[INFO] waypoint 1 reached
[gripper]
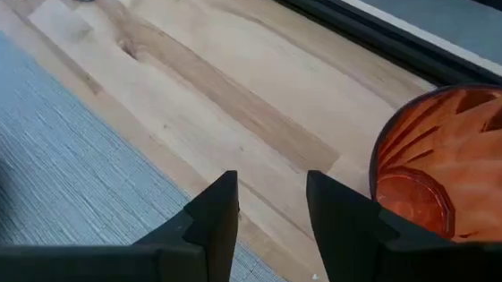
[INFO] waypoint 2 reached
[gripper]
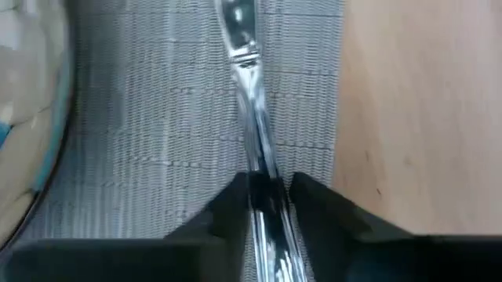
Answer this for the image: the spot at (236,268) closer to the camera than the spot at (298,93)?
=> Yep.
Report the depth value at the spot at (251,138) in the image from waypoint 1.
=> Around 10.2 inches.
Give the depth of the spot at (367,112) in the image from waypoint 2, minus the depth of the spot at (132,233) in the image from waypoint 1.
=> -6.2 inches.
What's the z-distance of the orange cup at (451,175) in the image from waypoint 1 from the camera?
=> Around 7.7 inches.
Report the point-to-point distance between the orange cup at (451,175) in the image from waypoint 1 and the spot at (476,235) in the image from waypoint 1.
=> Around 1.7 inches.
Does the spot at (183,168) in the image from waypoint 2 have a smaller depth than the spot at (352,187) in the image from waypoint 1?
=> Yep.
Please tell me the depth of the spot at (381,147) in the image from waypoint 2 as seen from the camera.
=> Around 3.6 inches.
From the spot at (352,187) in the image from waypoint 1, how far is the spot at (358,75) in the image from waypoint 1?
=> Around 4.0 inches.
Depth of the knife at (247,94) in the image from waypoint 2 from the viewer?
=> Around 3.8 inches.
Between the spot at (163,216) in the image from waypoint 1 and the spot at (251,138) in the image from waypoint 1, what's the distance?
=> Around 3.9 inches.
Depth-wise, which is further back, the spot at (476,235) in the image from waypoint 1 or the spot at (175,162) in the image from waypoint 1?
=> The spot at (175,162) in the image from waypoint 1.
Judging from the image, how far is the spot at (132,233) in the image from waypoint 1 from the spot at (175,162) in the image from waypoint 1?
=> Around 2.8 inches.
